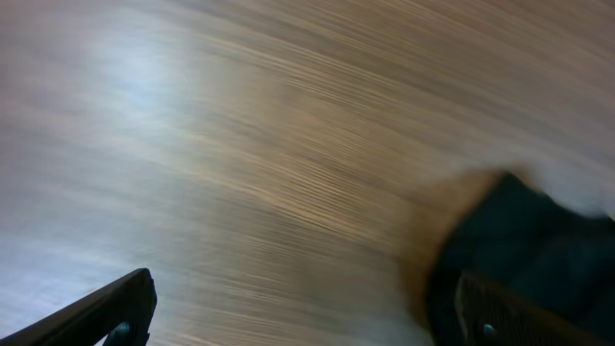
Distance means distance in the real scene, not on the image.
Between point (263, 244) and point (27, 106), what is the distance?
0.199m

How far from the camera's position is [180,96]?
0.237m

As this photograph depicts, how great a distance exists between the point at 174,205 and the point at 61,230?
0.083 metres

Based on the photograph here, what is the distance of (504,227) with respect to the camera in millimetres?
292

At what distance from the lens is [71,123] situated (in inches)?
8.91

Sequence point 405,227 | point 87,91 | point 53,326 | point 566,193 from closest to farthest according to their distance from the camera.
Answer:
point 53,326 → point 87,91 → point 405,227 → point 566,193

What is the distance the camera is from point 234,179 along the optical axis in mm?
249

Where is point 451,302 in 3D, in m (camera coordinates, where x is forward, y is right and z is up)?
(0.283, 0.130, -0.117)

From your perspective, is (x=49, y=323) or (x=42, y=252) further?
(x=42, y=252)

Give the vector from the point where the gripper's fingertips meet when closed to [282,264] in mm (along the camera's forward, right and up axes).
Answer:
(166, -21, -42)

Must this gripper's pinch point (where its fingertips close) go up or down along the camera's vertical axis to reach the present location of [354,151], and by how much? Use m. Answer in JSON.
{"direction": "up", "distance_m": 0.053}

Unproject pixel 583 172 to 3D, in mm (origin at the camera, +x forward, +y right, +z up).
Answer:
(301, 269, 2)

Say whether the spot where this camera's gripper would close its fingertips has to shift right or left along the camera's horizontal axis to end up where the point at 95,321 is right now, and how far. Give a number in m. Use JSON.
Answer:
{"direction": "left", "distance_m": 0.047}

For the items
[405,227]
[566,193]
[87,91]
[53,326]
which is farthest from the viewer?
[566,193]

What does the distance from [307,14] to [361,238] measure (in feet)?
0.623

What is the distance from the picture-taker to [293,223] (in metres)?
0.260

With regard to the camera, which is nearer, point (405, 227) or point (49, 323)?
point (49, 323)

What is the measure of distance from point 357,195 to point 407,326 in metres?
0.133

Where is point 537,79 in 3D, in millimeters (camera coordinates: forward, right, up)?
(284, 211, 87)

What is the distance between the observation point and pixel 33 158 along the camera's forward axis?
0.737 ft

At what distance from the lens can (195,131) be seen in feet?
0.790

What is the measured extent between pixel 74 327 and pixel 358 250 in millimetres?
229

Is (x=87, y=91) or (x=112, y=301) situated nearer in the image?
(x=112, y=301)

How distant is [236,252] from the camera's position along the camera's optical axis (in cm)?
25.4

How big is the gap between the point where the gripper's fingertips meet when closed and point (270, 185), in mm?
163

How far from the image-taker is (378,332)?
11.06 inches

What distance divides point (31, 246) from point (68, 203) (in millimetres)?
42
